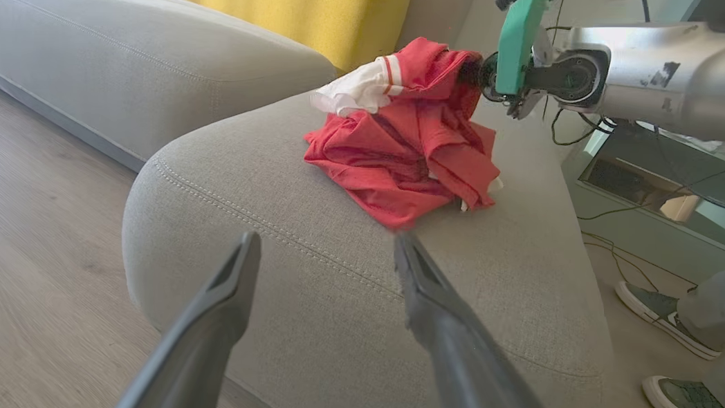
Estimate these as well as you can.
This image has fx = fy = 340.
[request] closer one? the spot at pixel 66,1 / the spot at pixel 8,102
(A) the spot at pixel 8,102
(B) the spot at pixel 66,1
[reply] B
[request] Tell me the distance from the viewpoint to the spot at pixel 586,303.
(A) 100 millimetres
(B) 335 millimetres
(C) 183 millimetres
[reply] B
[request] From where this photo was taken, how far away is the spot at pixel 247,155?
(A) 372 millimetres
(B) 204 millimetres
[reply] A
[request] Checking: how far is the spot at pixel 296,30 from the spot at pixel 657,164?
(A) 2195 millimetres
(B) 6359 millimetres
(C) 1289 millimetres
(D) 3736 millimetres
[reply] C
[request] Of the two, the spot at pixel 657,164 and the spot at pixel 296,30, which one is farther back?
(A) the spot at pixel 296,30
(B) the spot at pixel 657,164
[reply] B
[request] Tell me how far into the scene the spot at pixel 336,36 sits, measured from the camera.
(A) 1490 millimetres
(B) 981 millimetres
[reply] B
